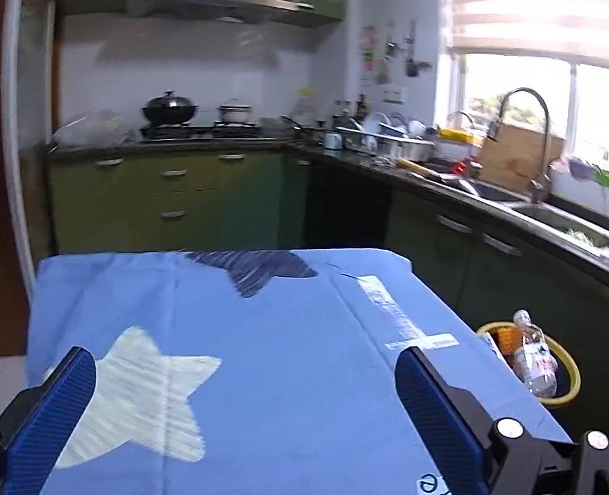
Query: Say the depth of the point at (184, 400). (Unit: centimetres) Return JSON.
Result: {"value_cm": 34}
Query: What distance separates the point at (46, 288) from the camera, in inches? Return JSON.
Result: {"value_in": 19}
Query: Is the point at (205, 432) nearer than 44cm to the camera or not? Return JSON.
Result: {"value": true}
